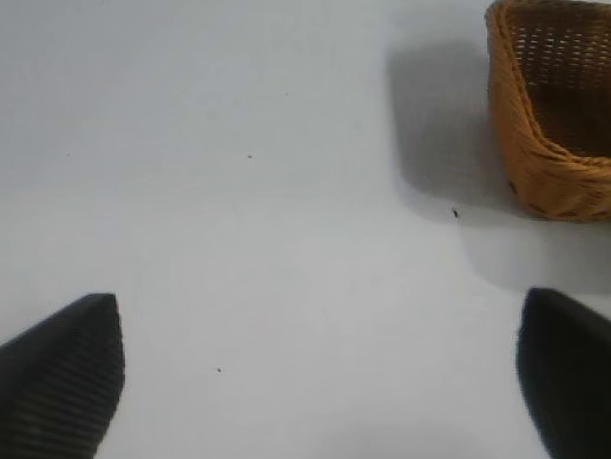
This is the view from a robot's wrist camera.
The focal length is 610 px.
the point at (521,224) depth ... 46.5 centimetres
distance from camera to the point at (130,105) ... 52.1 centimetres
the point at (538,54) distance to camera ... 51.4 centimetres
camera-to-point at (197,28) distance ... 58.6 centimetres
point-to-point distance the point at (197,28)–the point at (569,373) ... 55.1 centimetres
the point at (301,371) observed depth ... 38.8 centimetres
